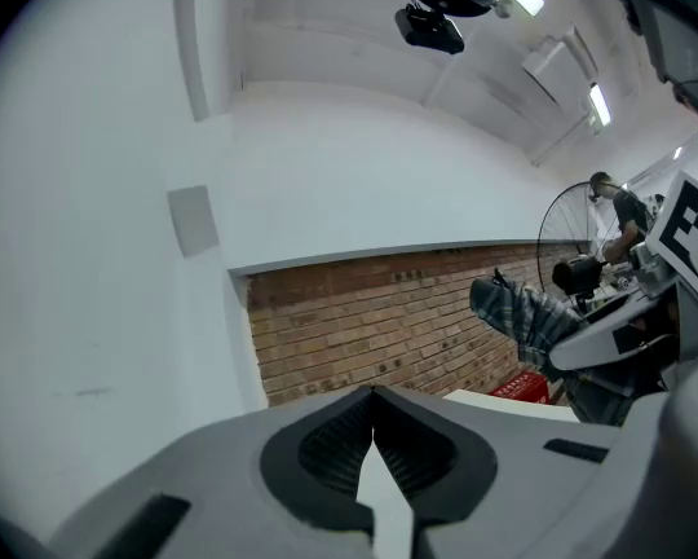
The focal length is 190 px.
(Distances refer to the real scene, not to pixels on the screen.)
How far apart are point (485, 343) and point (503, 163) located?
2.096 meters

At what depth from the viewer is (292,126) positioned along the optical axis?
1.014 m

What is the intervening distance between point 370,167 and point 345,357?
0.997 metres

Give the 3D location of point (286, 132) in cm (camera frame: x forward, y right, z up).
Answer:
(98.1, -37.6, 84.8)

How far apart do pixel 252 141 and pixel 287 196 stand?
46.2 cm

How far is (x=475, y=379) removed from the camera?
0.884 meters

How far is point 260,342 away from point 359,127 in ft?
4.628

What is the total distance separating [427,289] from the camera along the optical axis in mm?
1020

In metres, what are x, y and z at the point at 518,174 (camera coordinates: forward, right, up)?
(1.736, 2.039, 1.354)

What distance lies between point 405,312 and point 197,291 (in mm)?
887

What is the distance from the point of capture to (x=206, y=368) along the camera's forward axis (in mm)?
511

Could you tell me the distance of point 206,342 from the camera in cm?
53.9

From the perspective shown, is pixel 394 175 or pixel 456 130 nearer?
pixel 394 175

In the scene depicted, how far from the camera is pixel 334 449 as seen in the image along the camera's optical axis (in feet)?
0.222

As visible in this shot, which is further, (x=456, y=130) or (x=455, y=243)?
(x=456, y=130)

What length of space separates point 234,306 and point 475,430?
0.806 metres

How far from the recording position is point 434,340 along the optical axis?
3.023 feet

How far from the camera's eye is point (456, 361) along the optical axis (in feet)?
2.966

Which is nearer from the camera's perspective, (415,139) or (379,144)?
(379,144)

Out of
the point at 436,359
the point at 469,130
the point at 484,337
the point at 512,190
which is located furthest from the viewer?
the point at 469,130

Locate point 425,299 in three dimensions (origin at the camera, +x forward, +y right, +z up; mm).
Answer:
(995, 414, -106)

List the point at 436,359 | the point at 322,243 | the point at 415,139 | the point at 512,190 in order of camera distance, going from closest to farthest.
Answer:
the point at 322,243 < the point at 436,359 < the point at 415,139 < the point at 512,190

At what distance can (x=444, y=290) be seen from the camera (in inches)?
41.07
